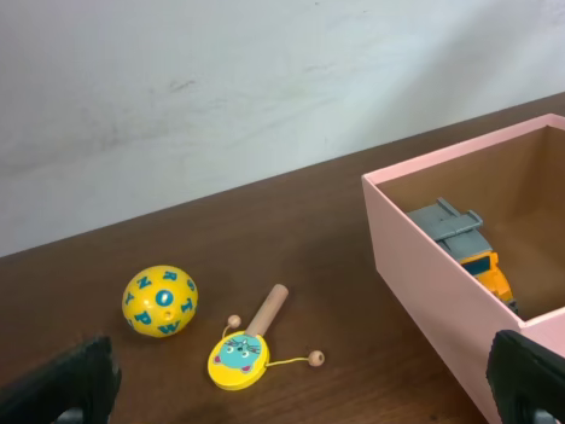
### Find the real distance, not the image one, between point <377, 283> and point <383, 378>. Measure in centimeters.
10.2

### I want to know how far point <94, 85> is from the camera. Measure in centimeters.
53.8

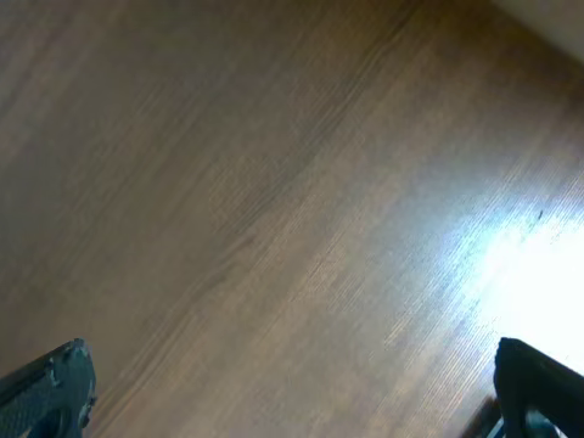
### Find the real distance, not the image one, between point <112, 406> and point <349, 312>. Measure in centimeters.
28.2

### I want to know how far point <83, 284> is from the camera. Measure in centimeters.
43.4

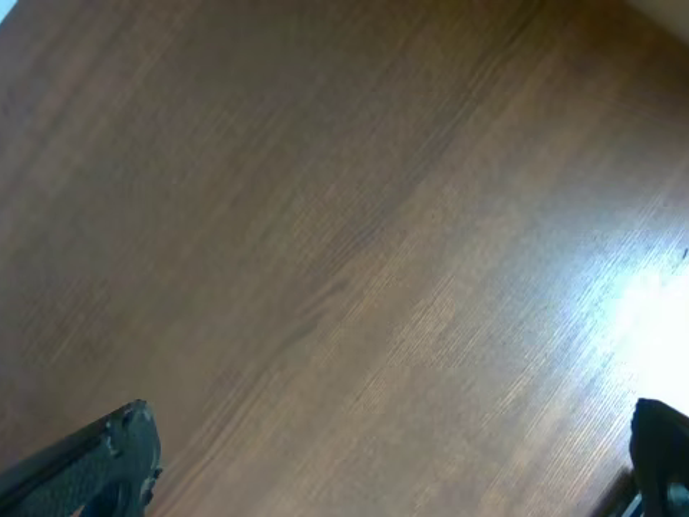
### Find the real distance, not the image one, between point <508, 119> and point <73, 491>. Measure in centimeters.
43.7

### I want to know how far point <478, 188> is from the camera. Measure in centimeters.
42.8

